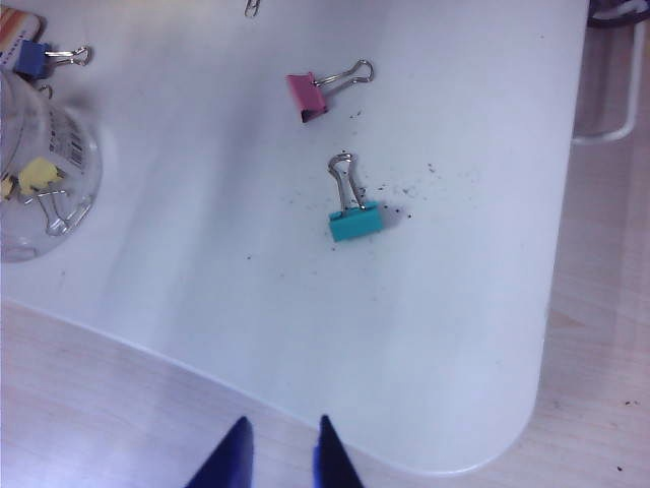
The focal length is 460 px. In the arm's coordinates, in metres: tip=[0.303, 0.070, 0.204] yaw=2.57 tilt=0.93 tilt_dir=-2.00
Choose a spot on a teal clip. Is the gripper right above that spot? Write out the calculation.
Teal clip: at (360, 221)
Where the gripper would land: (366, 422)
Error right in the image: about 0.000 m
Error up in the image: about 0.092 m
Image right, in the arm's axes = (cos(yaw), sin(yaw)) = (cos(2.57), sin(2.57)) = (-0.841, 0.541)
Image up, in the arm's axes = (-sin(yaw), cos(yaw)) = (-0.541, -0.841)
Move = error right * image right + error up * image up = 0.000 * (-0.841, 0.541) + 0.092 * (-0.541, -0.841) = (-0.050, -0.077) m
Goal = tip + move = (0.303, 0.070) + (-0.050, -0.077) = (0.253, -0.007) m
Distance to move = sqrt((-0.050)^2 + (-0.077)^2) = 0.092 m
Lined up (within 0.02 m)? 0.092 >= 0.02, so no
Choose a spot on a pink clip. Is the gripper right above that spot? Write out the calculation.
Pink clip: at (303, 85)
Where the gripper would land: (366, 422)
Error right in the image: about -0.032 m
Error up in the image: about 0.176 m
Image right, in the arm's axes = (cos(yaw), sin(yaw)) = (cos(2.57), sin(2.57)) = (-0.841, 0.541)
Image up, in the arm's axes = (-sin(yaw), cos(yaw)) = (-0.541, -0.841)
Move = error right * image right + error up * image up = -0.032 * (-0.841, 0.541) + 0.176 * (-0.541, -0.841) = (-0.068, -0.165) m
Goal = tip + move = (0.303, 0.070) + (-0.068, -0.165) = (0.235, -0.095) m
Distance to move = sqrt((-0.068)^2 + (-0.165)^2) = 0.178 m
Lined up (within 0.02 m)? 0.178 >= 0.02, so no
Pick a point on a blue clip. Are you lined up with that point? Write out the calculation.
Blue clip: at (33, 63)
Where the gripper would land: (366, 422)
Error right in the image: about -0.218 m
Error up in the image: about 0.217 m
Image right, in the arm's axes = (cos(yaw), sin(yaw)) = (cos(2.57), sin(2.57)) = (-0.841, 0.541)
Image up, in the arm's axes = (-sin(yaw), cos(yaw)) = (-0.541, -0.841)
Move = error right * image right + error up * image up = -0.218 * (-0.841, 0.541) + 0.217 * (-0.541, -0.841) = (0.066, -0.300) m
Goal = tip + move = (0.303, 0.070) + (0.066, -0.300) = (0.369, -0.230) m
Distance to move = sqrt(0.066^2 + (-0.300)^2) = 0.307 m
Lined up (within 0.02 m)? 0.307 >= 0.02, so no
